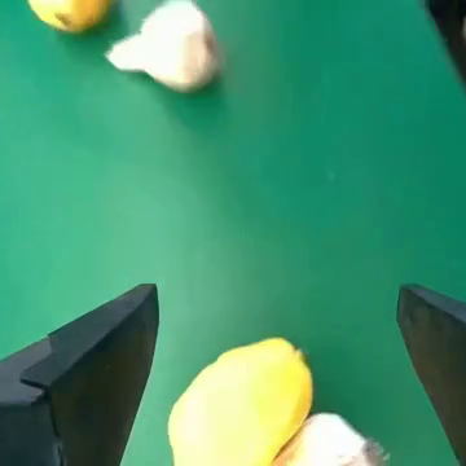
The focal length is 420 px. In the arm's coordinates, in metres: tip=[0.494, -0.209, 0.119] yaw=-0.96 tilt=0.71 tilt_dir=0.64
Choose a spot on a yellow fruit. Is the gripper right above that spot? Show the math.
Yellow fruit: pixel (238, 401)
Where the gripper would land: (269, 343)
Gap right in the image: about -0.013 m
Gap up in the image: about -0.022 m
Image right, in the arm's axes = (cos(yaw), sin(yaw)) = (cos(-0.96), sin(-0.96)) = (0.574, -0.819)
Image up, in the arm's axes = (-sin(yaw), cos(yaw)) = (0.819, 0.574)
Move = gap right * image right + gap up * image up = -0.013 * (0.574, -0.819) + (-0.022) * (0.819, 0.574) = (-0.025, -0.002) m
Target = tip + move = (0.494, -0.209) + (-0.025, -0.002) = (0.469, -0.211) m
Distance to move = sqrt((-0.025)^2 + (-0.002)^2) = 0.025 m
Lined up (within 0.02 m)? 0.025 >= 0.02, so no
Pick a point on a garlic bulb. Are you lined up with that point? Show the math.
Garlic bulb: pixel (332, 444)
Where the gripper would land: (269, 343)
Gap right in the image: about 0.024 m
Gap up in the image: about -0.039 m
Image right, in the arm's axes = (cos(yaw), sin(yaw)) = (cos(-0.96), sin(-0.96)) = (0.574, -0.819)
Image up, in the arm's axes = (-sin(yaw), cos(yaw)) = (0.819, 0.574)
Move = gap right * image right + gap up * image up = 0.024 * (0.574, -0.819) + (-0.039) * (0.819, 0.574) = (-0.018, -0.042) m
Target = tip + move = (0.494, -0.209) + (-0.018, -0.042) = (0.476, -0.251) m
Distance to move = sqrt((-0.018)^2 + (-0.042)^2) = 0.046 m
Lined up (within 0.02 m)? 0.046 >= 0.02, so no
